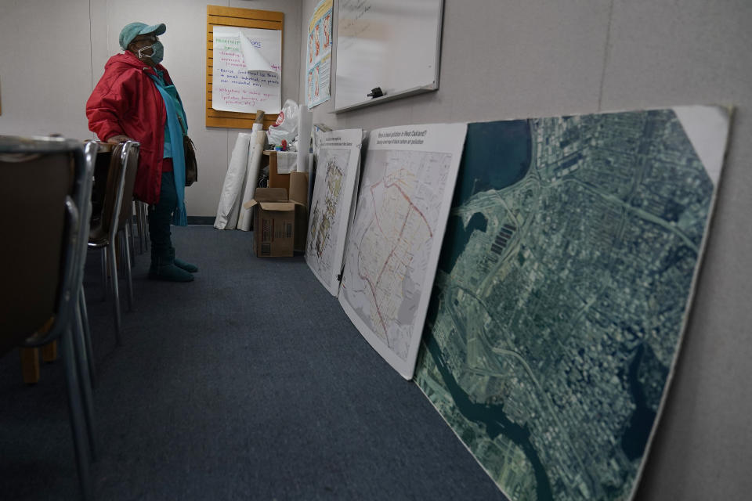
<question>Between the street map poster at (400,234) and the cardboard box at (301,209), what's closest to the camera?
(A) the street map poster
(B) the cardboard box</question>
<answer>A</answer>
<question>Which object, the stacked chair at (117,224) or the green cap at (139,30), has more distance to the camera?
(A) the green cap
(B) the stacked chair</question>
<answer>A</answer>
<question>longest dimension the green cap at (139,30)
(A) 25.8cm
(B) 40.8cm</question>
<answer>A</answer>
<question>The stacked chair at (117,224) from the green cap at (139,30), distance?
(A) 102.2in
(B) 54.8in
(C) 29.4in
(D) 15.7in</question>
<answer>B</answer>
